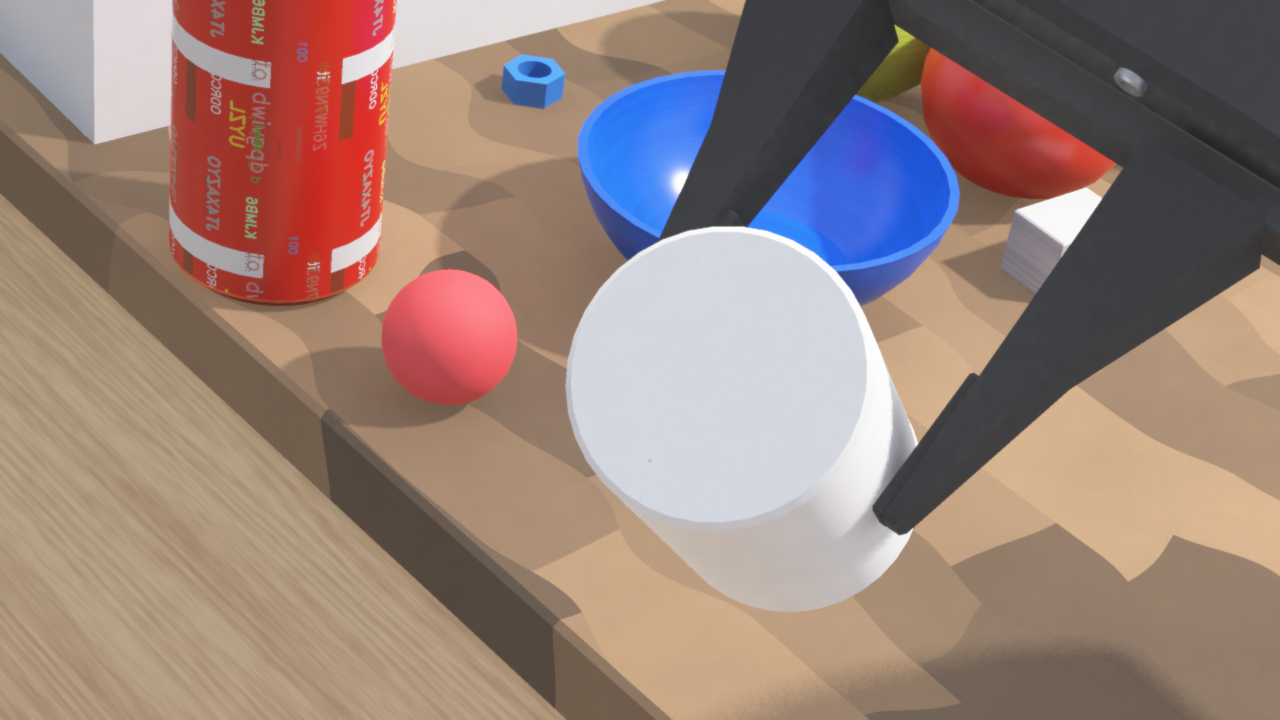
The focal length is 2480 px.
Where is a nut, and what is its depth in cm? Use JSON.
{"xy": [533, 81], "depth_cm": 88.1}
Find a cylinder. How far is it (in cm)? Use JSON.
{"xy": [743, 415], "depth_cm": 32.7}
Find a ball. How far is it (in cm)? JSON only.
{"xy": [449, 337], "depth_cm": 70.9}
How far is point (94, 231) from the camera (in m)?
0.804
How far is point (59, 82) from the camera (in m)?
0.840
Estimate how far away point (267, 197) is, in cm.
73.9
